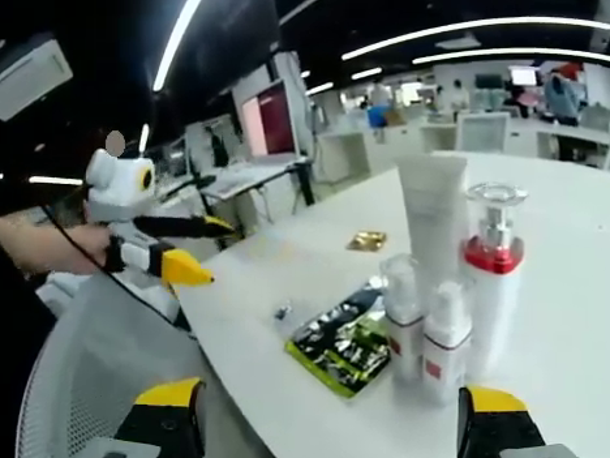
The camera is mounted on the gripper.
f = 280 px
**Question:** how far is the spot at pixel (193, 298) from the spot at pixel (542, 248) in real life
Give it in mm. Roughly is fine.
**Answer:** 612 mm

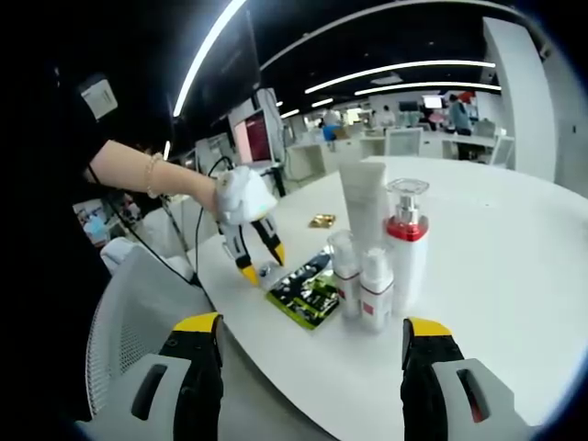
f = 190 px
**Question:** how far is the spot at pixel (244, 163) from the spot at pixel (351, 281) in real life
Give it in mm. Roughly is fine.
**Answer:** 899 mm

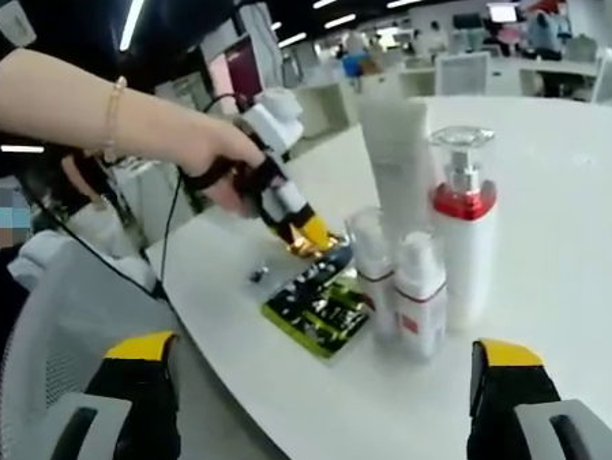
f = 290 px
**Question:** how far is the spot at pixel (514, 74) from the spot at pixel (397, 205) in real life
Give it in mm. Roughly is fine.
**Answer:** 2324 mm

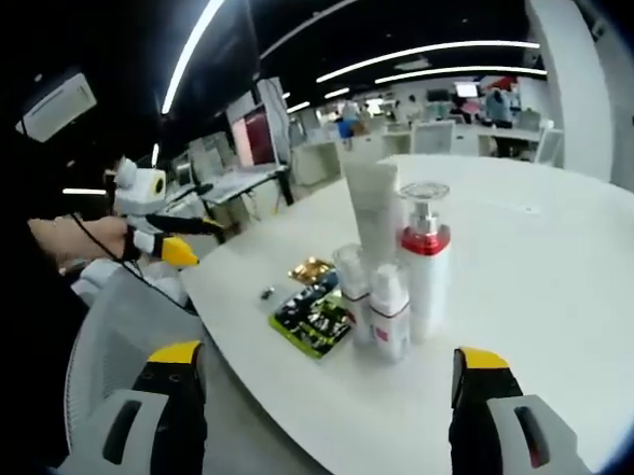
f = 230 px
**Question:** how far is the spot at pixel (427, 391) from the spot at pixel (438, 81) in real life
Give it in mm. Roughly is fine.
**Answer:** 5338 mm

